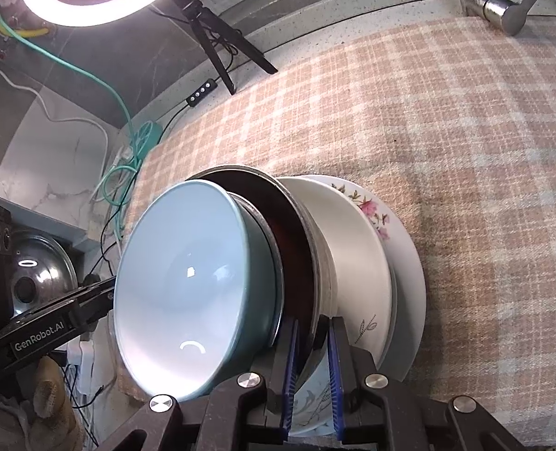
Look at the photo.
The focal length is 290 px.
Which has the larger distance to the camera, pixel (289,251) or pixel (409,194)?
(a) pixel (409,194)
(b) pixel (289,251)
a
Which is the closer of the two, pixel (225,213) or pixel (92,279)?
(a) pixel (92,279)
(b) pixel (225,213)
b
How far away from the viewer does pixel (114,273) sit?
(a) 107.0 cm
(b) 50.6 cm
b
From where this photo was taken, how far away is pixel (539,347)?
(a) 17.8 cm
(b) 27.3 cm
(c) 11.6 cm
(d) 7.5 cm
c
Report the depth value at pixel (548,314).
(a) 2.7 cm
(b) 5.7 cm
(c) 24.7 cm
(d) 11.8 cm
d
